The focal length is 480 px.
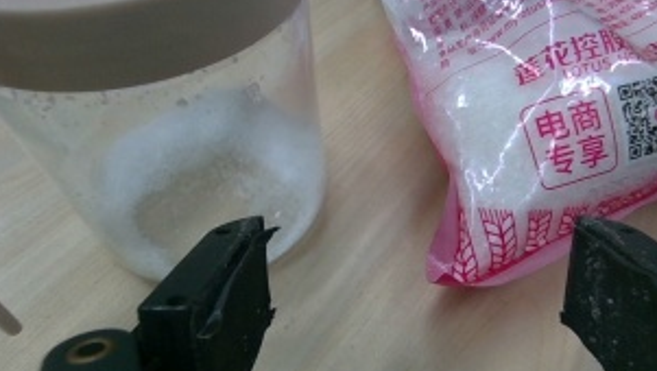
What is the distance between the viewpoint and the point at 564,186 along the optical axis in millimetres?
125

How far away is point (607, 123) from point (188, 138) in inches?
4.25

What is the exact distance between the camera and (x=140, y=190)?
0.116m

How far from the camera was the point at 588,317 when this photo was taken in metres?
0.080

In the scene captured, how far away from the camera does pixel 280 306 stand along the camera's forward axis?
144mm

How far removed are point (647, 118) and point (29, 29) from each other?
5.58 inches

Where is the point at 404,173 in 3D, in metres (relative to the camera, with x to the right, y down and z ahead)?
(0.029, -0.004, 0.177)

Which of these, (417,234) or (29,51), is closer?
(29,51)

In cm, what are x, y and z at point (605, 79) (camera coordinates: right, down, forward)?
(7.6, -2.9, 12.4)

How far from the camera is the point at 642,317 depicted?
0.066m

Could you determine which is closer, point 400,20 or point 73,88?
point 73,88

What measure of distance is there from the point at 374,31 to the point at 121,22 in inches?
6.89

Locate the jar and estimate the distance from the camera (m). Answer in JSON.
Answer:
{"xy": [156, 114], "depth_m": 0.099}

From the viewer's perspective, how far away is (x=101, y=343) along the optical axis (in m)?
0.067

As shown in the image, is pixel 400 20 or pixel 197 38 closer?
pixel 197 38

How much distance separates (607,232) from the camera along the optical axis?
74mm

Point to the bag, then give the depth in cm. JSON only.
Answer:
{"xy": [572, 90], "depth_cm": 12.5}

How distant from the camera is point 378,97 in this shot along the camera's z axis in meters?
0.207

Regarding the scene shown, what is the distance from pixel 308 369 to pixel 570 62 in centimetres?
11.3
